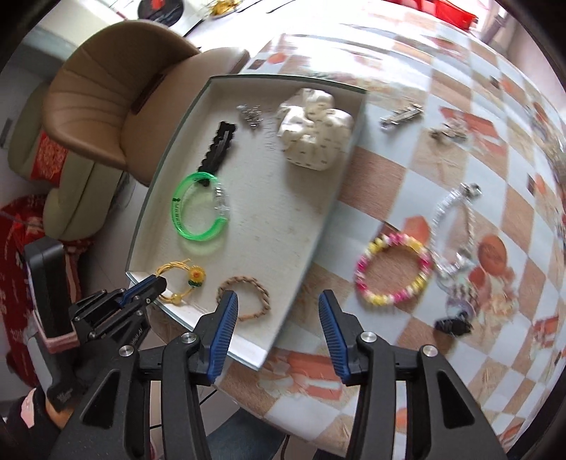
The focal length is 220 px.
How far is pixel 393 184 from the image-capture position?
0.611ft

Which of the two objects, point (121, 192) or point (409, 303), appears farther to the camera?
point (121, 192)

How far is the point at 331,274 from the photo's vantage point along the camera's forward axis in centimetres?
19.8

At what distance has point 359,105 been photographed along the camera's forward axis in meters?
0.183

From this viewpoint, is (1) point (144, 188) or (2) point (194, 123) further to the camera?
(1) point (144, 188)

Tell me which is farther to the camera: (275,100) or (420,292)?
(275,100)

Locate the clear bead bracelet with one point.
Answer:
[453,230]

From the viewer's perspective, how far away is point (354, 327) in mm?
84

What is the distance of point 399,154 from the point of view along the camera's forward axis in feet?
0.609

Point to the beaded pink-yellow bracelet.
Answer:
(394, 274)

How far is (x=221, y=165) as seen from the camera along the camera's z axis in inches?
9.39

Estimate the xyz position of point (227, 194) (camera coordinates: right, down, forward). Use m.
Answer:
(-0.055, -0.052, 0.232)

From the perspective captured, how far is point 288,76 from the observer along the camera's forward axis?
0.192 metres

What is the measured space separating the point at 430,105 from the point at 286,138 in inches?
7.42

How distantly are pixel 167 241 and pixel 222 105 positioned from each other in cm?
19.8

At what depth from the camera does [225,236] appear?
229 mm

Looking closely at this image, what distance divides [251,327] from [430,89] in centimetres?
36.2

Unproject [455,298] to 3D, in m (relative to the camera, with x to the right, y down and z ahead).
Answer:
(0.176, 0.056, 0.156)
